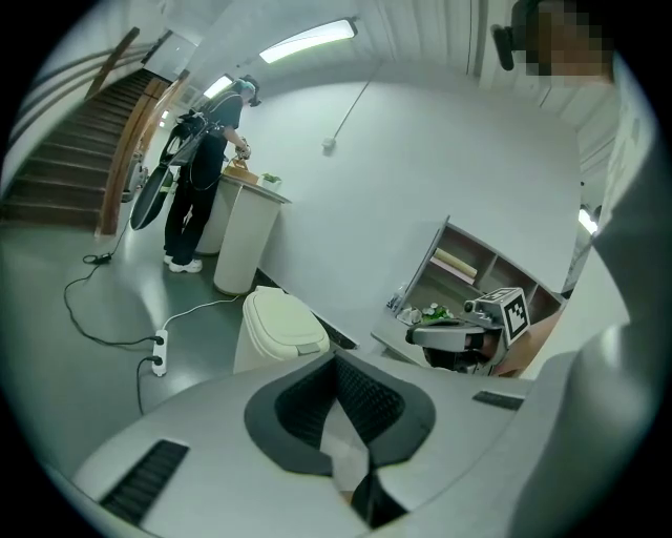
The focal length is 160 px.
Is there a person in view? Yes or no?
yes

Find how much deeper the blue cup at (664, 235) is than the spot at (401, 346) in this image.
I can't find the blue cup in this picture.

